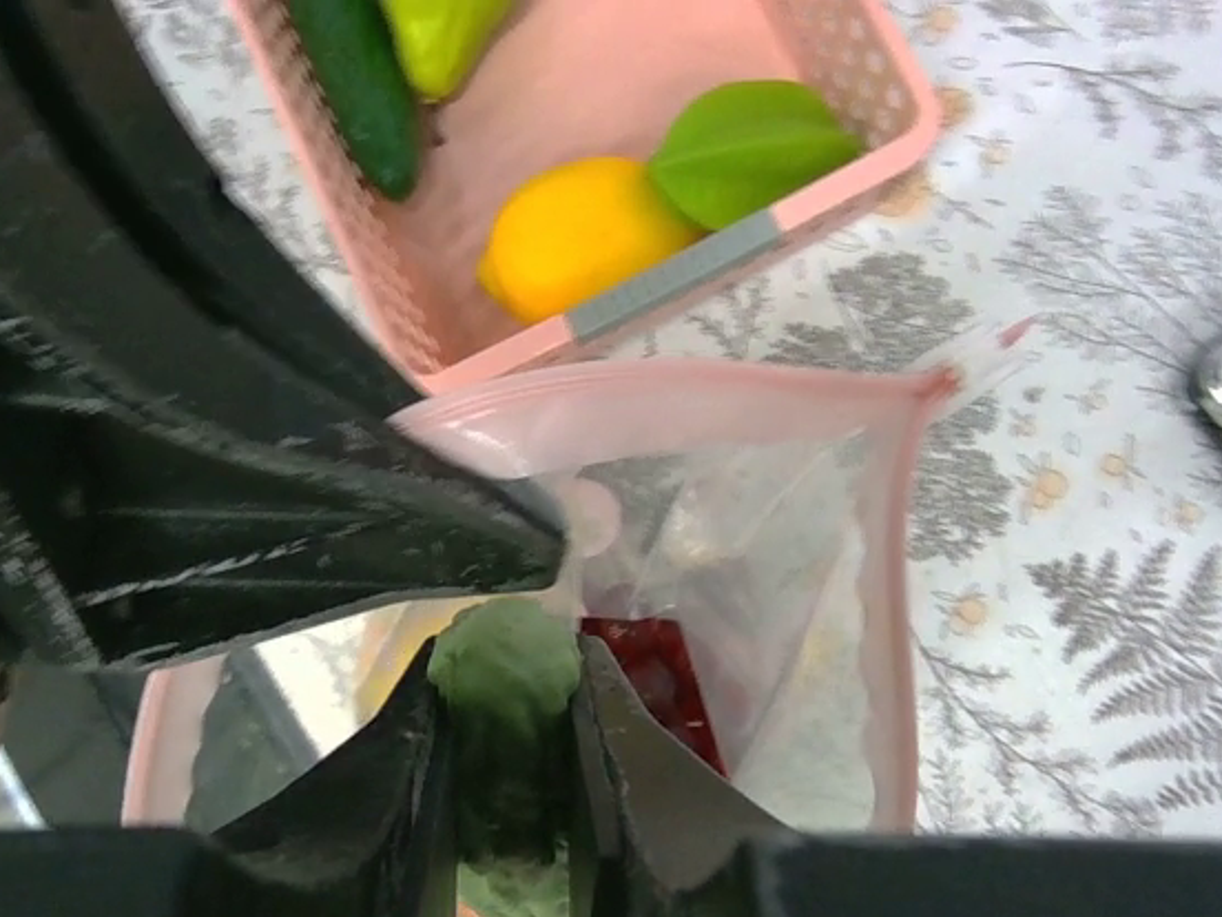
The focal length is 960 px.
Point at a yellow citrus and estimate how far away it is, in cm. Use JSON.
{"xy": [581, 231], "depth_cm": 36.3}
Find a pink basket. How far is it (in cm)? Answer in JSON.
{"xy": [884, 94], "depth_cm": 34.0}
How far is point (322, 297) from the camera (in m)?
0.138
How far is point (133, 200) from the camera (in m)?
0.111
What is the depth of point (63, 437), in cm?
12.6
